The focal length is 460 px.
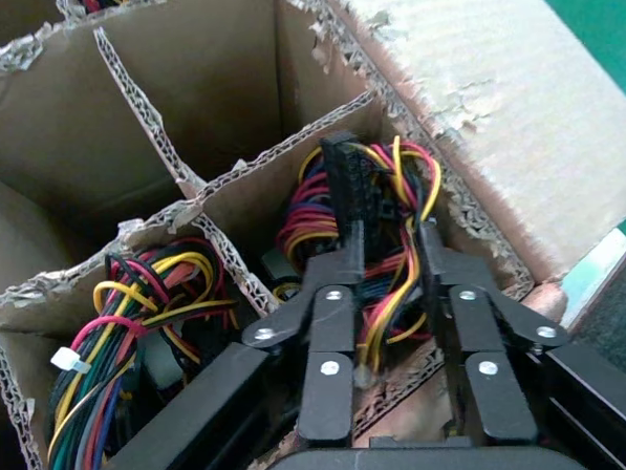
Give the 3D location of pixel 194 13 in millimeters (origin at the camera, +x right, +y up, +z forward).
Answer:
(-47, 89, 187)

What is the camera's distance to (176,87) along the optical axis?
0.710 ft

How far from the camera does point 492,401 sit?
0.074 meters

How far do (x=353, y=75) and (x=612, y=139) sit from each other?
110 mm

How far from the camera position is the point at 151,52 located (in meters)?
0.194

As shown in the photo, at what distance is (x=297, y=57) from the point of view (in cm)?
20.8

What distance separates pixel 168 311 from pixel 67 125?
0.108 m

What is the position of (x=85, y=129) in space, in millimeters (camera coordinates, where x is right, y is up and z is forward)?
(-100, 47, 212)

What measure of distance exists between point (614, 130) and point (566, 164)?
1.67 inches

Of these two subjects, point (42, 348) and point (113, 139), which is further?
point (113, 139)

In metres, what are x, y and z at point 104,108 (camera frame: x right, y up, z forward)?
(-0.090, 0.055, 0.207)

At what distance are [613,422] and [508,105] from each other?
12.6 centimetres

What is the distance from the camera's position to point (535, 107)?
16.9 centimetres

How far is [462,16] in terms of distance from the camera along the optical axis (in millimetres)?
184

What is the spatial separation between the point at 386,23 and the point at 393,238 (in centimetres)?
8.1

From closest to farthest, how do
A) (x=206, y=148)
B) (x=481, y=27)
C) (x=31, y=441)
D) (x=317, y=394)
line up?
(x=317, y=394) < (x=31, y=441) < (x=481, y=27) < (x=206, y=148)

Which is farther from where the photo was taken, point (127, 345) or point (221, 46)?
point (221, 46)

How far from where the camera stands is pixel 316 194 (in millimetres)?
167

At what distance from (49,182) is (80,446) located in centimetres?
14.2

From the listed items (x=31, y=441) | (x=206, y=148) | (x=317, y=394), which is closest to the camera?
(x=317, y=394)

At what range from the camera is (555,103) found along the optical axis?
0.575 ft

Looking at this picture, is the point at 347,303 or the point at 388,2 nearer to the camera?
the point at 347,303

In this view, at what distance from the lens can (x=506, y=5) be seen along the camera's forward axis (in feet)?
0.657
